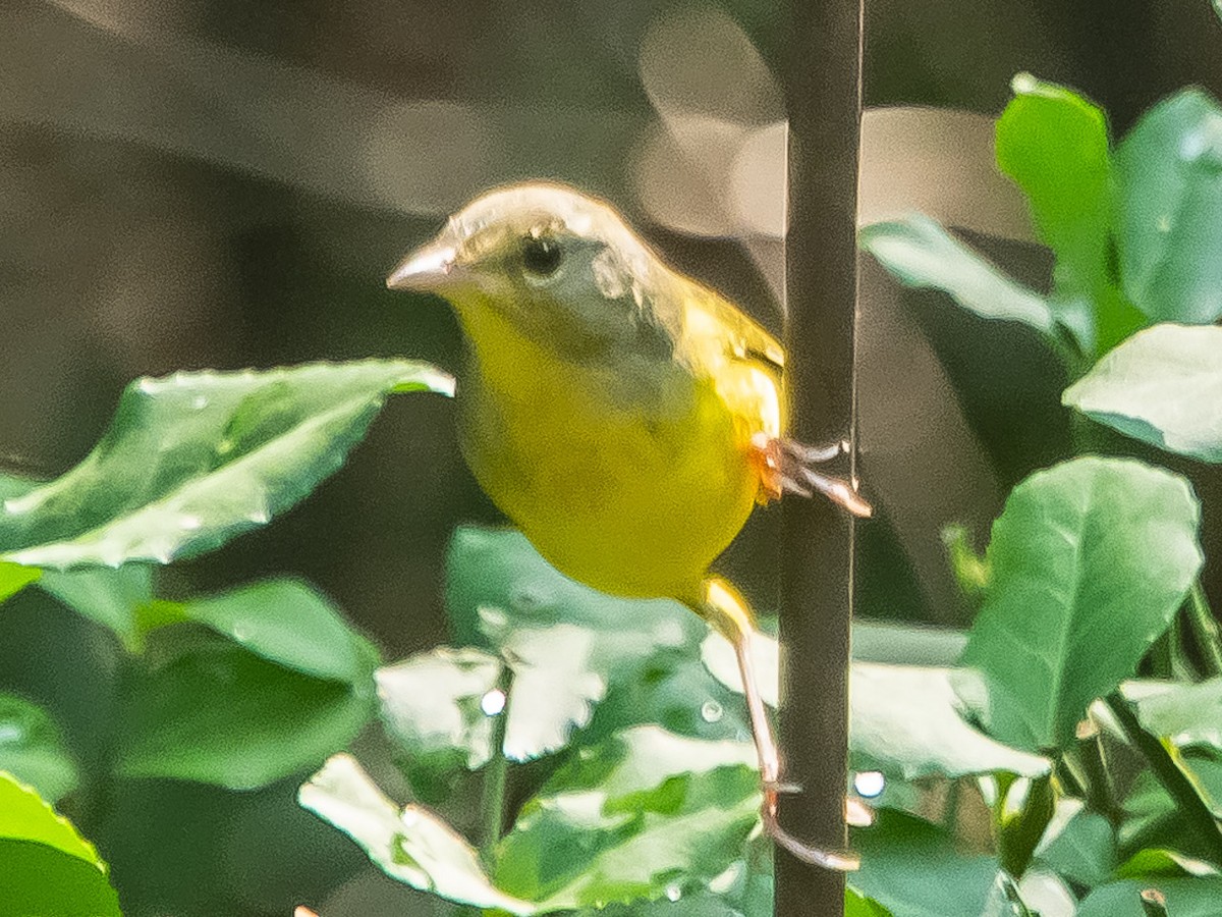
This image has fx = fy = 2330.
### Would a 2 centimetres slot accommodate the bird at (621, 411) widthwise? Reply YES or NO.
NO

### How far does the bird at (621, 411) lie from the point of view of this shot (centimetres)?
27.5

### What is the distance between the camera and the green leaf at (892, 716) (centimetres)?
25.4

